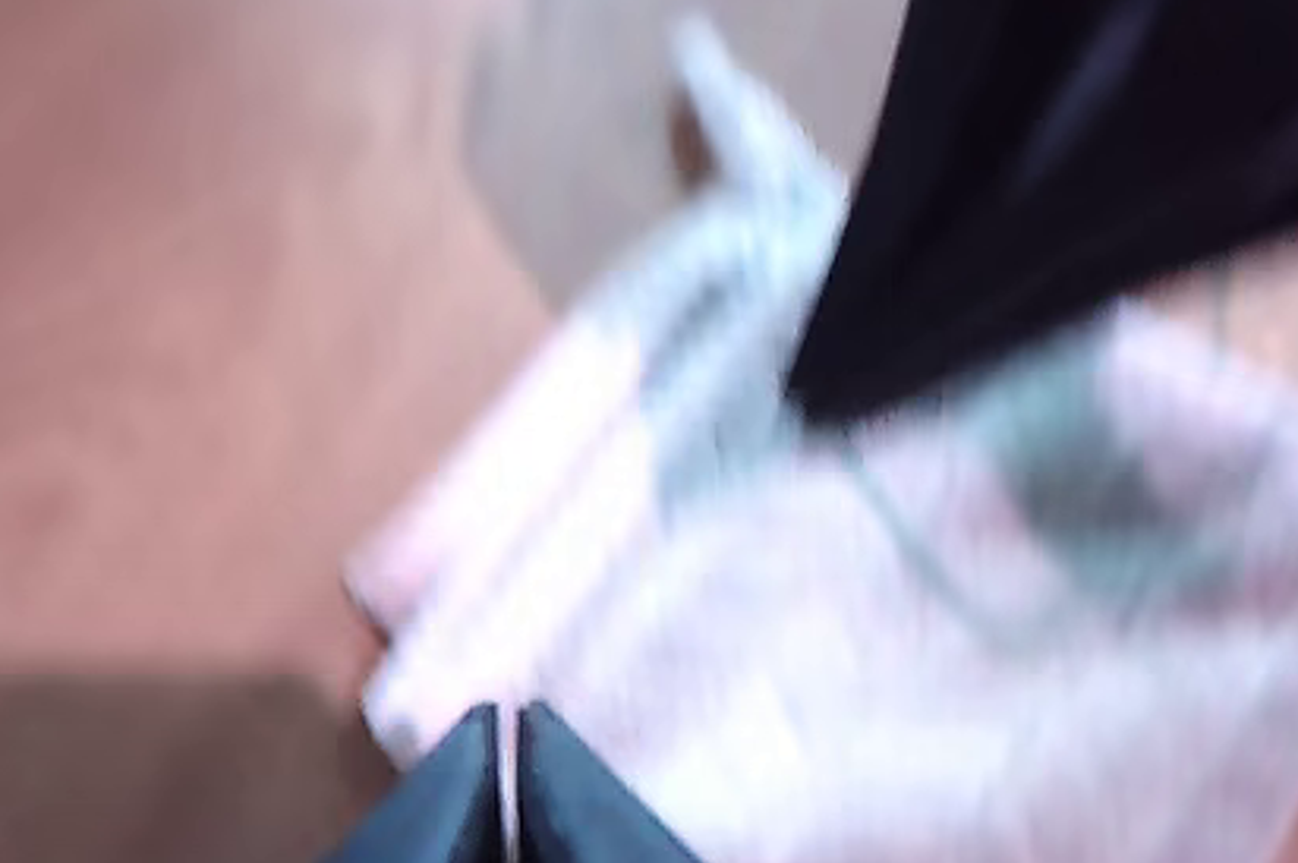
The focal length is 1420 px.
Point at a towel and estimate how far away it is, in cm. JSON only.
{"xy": [987, 675], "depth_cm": 25.9}
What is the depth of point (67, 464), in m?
0.277
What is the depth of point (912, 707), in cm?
25.6
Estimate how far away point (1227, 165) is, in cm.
13.7
